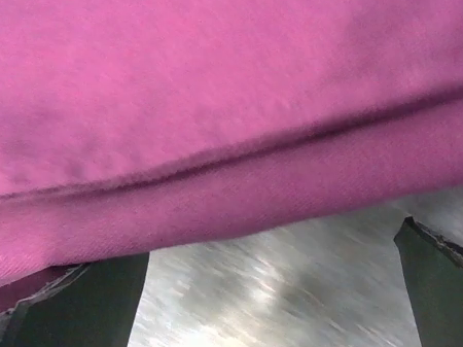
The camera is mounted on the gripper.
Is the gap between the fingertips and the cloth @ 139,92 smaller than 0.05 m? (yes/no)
no

